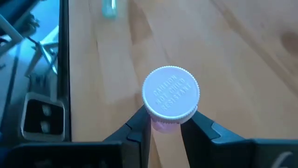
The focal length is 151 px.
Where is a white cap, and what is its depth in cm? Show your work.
Location: (171, 95)
Endpoints: (142, 94), (199, 94)
Size in pixels = 199 - 142 = 57 px
Actual size: about 2.5 cm
Depth = focal length * actual size / size in pixels = 151 * 2.5 / 57 = 6.6 cm
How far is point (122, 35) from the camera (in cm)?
21.5
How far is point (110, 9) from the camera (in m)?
0.239
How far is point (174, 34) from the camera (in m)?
0.187
